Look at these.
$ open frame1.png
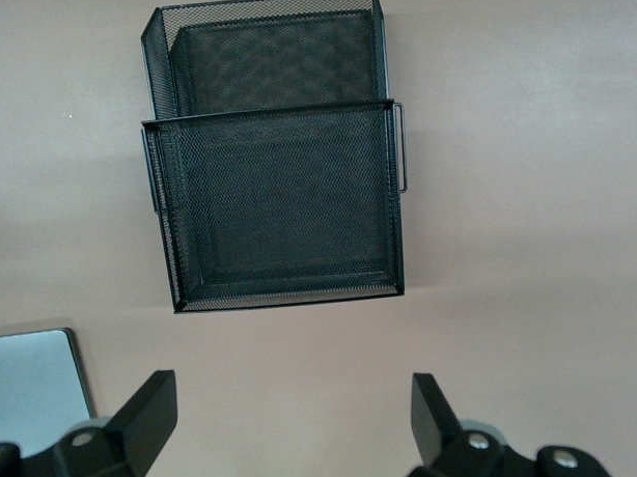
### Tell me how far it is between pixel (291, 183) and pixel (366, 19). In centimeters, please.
23.1

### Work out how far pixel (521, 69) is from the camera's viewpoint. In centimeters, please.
51.9

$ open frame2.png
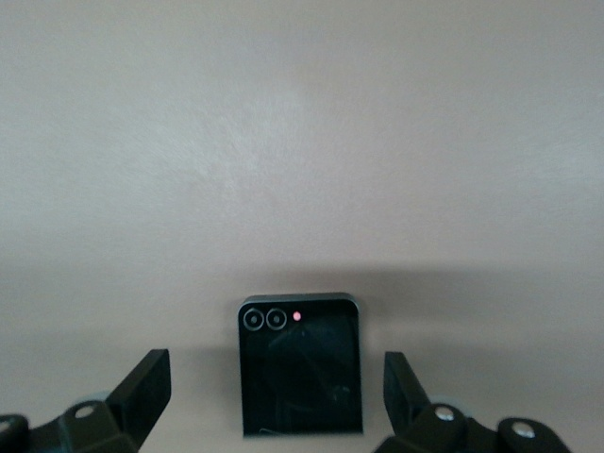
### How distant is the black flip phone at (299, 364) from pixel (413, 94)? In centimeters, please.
17.5

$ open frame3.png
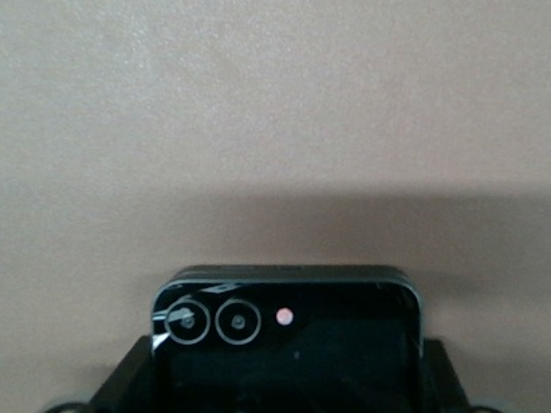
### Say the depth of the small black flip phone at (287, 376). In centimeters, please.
13.9

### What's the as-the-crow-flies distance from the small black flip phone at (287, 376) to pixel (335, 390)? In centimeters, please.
1.3

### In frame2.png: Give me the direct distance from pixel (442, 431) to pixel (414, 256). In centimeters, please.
13.5

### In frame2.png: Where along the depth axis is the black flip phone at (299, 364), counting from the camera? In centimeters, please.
21.4

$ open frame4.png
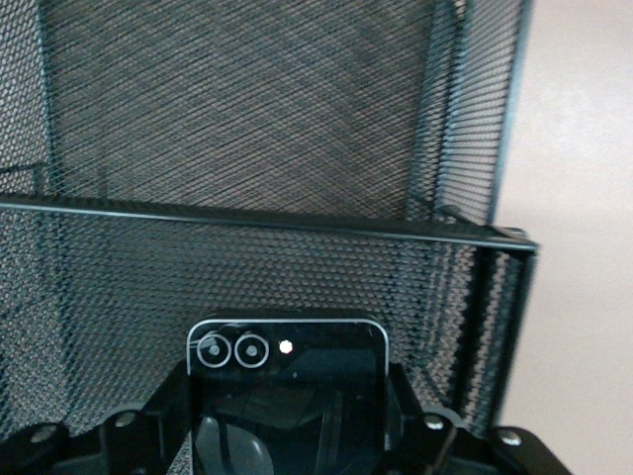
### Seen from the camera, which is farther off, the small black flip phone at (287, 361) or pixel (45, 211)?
small black flip phone at (287, 361)

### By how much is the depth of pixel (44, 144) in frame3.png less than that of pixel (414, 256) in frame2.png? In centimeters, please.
6.9

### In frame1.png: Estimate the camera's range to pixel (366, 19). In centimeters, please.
50.9

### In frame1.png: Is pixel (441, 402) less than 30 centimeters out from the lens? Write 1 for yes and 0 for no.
1

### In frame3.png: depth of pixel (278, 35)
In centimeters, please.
14.4

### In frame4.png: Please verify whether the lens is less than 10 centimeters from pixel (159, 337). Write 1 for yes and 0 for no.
0

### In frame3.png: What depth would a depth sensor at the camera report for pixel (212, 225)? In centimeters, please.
15.3

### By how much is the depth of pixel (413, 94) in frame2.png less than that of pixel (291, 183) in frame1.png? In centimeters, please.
31.3

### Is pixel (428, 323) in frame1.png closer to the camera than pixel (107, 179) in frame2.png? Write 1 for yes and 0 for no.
0

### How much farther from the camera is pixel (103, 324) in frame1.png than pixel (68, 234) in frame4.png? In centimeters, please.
33.8

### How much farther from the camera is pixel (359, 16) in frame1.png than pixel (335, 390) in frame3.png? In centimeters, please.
37.0

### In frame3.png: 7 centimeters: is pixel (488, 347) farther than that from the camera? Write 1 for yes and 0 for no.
1

